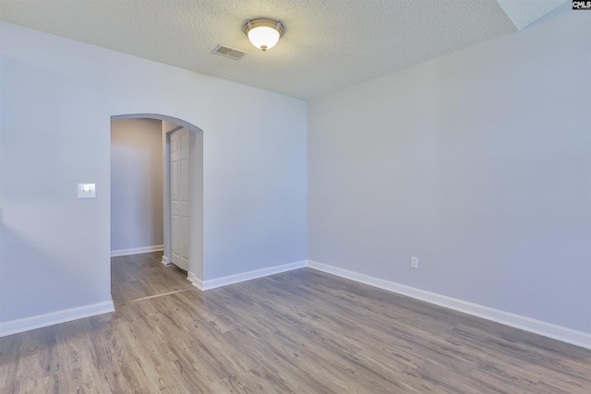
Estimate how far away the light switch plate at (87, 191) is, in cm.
285.3
